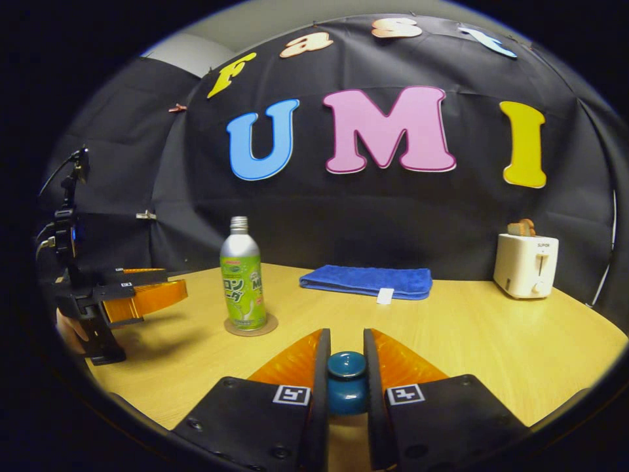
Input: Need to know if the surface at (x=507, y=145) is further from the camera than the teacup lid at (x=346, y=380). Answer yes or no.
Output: Yes.
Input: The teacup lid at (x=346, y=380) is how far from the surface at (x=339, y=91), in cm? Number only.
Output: 79.0
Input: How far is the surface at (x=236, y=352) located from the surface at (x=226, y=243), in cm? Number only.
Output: 18.0
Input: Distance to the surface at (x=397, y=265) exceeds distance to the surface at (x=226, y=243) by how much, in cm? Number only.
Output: 34.7
